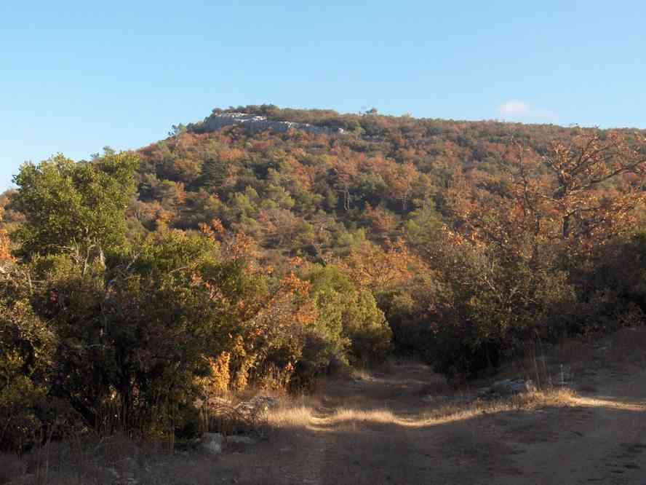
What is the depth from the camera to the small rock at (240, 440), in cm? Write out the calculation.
Edge pixels: (226, 439), (255, 441)
True span across the view ≈ 38.0 cm
Apparent span = √((255 − 226)² + (441 − 439)²) = 29 px
Focal length ≈ 1020 px
Depth = focal length × true span / apparent span = 1020 × 38.0 / 29 = 1336.6 cm
